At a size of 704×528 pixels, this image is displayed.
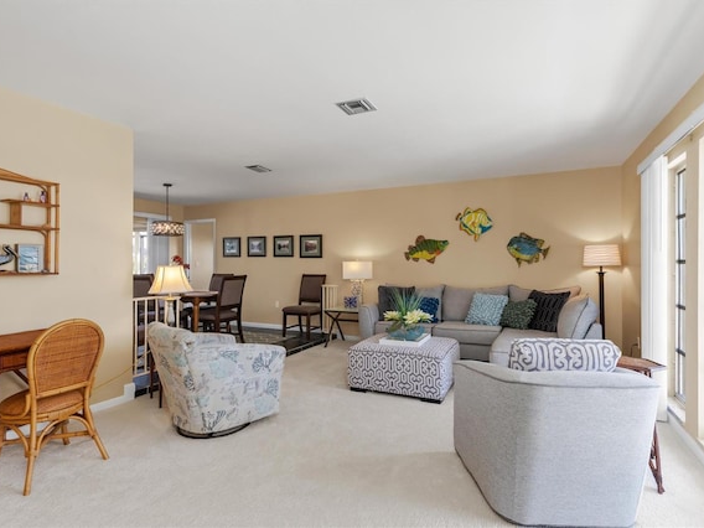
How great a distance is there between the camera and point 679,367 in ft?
10.8

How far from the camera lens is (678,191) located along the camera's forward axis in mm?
3275

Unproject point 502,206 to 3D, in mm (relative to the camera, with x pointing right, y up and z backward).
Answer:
(2207, 843, -5565)

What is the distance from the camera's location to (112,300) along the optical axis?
11.6 ft

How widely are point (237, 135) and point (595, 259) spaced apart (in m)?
4.33

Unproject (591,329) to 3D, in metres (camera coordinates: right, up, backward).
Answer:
(2.48, -0.67, -3.91)

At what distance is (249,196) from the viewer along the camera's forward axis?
7229 mm

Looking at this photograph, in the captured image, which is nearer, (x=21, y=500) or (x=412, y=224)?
(x=21, y=500)

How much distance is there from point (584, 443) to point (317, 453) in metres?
1.62

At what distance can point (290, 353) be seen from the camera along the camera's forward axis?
213 inches

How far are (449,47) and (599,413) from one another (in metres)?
2.09

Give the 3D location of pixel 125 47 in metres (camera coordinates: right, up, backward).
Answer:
(-1.33, 1.27, -2.28)

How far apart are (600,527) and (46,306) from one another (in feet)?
12.9

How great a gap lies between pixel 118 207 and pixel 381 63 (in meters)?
2.73

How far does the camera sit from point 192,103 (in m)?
3.08

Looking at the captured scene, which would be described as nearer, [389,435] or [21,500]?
[21,500]

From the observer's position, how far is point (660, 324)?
3181mm

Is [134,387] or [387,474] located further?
[134,387]

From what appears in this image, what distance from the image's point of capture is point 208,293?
216 inches

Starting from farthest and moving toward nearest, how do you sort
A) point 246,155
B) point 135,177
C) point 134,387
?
point 135,177, point 246,155, point 134,387

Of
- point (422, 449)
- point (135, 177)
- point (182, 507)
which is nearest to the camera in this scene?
point (182, 507)

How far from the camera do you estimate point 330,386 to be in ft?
13.2

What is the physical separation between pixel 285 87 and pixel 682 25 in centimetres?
234
